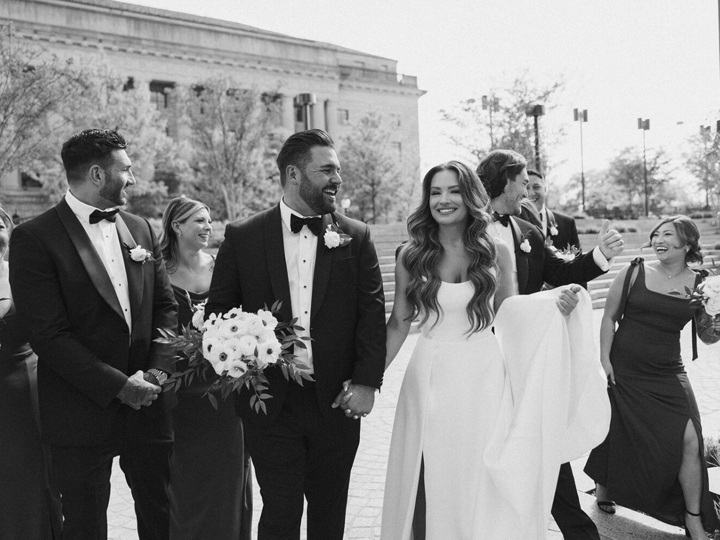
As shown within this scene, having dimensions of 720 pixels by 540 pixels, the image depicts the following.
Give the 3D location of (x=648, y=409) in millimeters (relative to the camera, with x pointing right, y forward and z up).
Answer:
(2012, 4846, -972)

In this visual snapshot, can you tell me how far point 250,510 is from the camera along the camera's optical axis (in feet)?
15.4

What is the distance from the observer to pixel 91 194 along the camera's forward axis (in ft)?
12.6

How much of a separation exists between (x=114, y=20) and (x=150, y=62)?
3.67m

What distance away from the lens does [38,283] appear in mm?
3619

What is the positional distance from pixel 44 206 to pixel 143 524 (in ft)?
140

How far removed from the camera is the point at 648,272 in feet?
16.5

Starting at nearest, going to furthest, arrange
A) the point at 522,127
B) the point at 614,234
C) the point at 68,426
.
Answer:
the point at 68,426 → the point at 614,234 → the point at 522,127

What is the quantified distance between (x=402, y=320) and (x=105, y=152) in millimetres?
1950

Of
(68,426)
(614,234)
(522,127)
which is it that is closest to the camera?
(68,426)

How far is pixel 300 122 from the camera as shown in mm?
61056

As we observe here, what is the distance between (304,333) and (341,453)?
71 centimetres

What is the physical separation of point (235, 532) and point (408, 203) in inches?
1732

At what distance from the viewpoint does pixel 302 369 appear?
3484 millimetres

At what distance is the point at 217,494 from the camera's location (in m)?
4.48

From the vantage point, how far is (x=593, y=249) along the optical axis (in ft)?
15.3

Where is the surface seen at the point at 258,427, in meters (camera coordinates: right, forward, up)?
(-0.54, 3.72, -0.84)

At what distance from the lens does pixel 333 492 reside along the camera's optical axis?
387 centimetres

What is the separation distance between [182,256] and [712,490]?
4.31 meters

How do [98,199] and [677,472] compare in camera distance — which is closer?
[98,199]

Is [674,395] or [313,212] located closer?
[313,212]

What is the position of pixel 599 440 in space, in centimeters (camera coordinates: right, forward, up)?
(141, 409, -100)

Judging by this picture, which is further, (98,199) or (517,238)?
(517,238)
